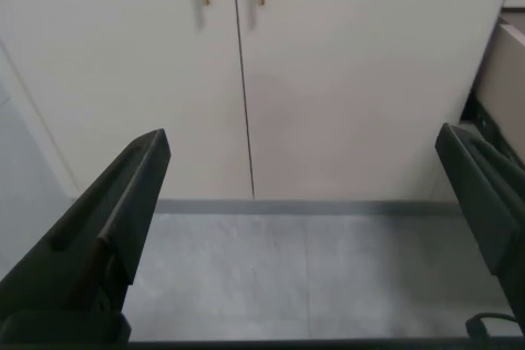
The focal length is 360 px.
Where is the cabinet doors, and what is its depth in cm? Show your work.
Position in the image: (346, 51)
Edge pixels: (245, 75), (474, 75)
Apparent size = 474 - 245 = 229 px
Physical size ≈ 40.3 cm
Distance from the camera = focal length * physical size / apparent size = 360 * 40.3 / 229 = 63.4 cm
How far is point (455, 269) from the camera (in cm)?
83.6
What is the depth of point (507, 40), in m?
0.57
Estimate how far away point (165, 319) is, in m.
0.75
